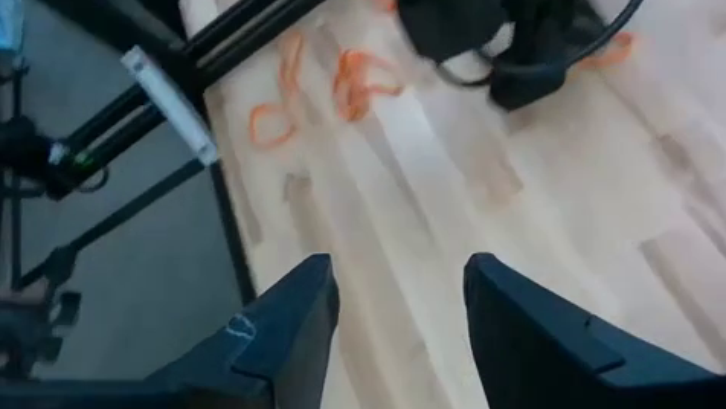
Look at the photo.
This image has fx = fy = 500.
Quick check: how far is the surface at (418, 251) from the surface at (587, 115)? In inches, please. Reply in plain English. Answer: It's about 7.1 in.
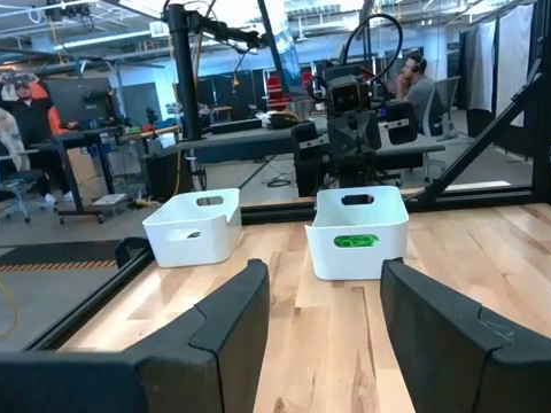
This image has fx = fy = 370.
Quick check: how far is the surface at (388, 196) from the surface at (363, 283)? In inches, please. Reply in plain English. Answer: It's about 8.0 in.
